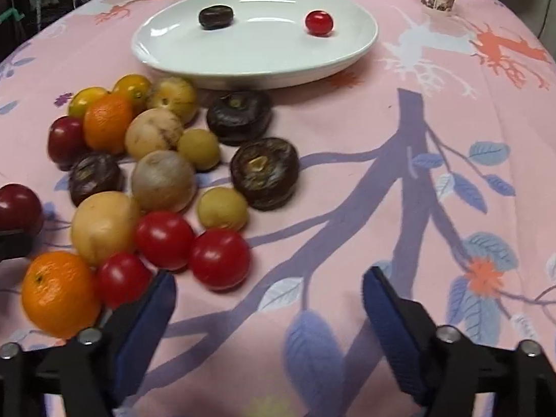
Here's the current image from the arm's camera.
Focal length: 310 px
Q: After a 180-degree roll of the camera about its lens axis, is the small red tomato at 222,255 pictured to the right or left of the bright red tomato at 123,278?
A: left
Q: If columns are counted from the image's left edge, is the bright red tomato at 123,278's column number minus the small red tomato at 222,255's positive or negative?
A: negative
